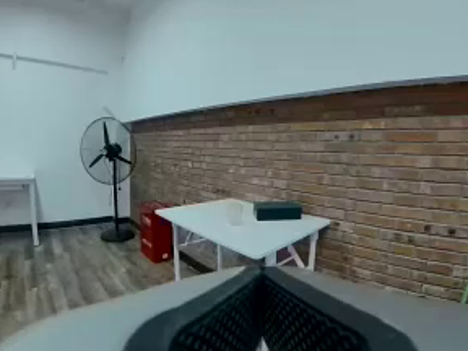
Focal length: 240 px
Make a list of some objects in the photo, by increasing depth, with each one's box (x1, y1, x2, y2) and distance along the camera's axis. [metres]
1. white cup: [226, 202, 244, 226], 1.156 m
2. red crate: [138, 202, 172, 263], 2.175 m
3. black standing fan: [80, 117, 135, 242], 2.563 m

